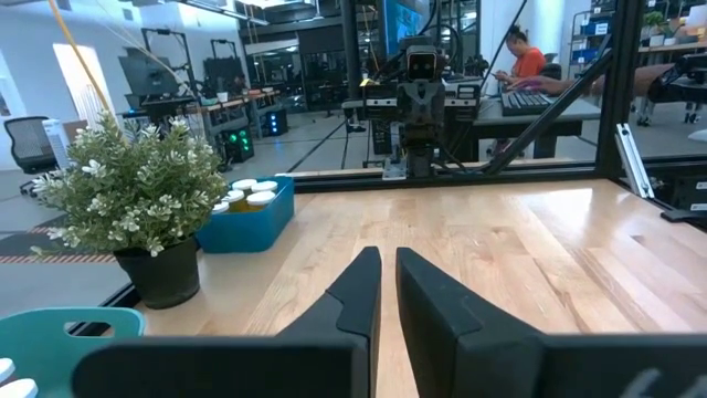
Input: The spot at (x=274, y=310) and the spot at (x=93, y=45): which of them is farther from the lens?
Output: spot at (x=93, y=45)
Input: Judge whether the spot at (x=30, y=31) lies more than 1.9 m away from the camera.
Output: yes
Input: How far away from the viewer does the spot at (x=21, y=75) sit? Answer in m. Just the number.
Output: 4.19
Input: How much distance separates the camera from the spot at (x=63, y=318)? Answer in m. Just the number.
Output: 0.30
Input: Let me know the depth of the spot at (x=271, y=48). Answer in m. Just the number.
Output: 4.43
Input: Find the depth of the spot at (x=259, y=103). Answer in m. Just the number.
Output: 4.69
